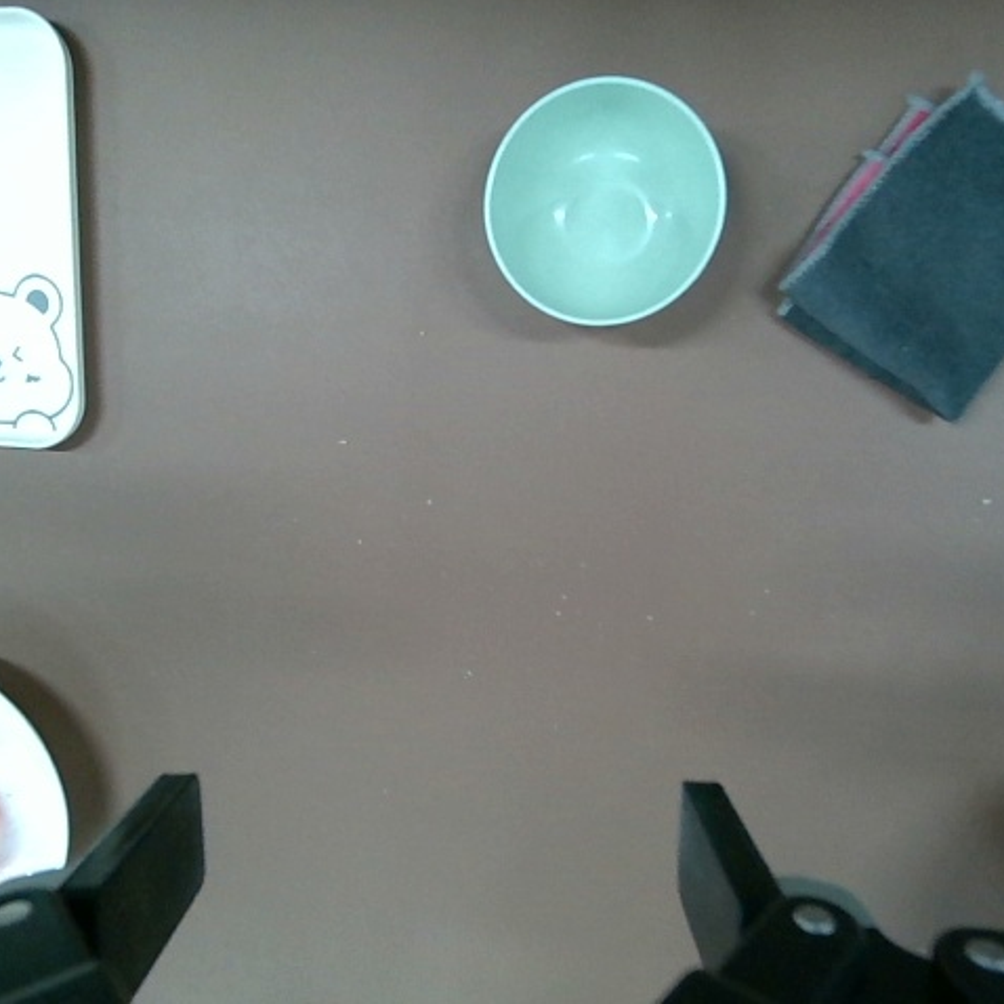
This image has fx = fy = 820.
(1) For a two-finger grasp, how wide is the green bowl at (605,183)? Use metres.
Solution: 0.120 m.
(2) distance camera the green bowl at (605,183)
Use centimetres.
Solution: 44.2 cm.
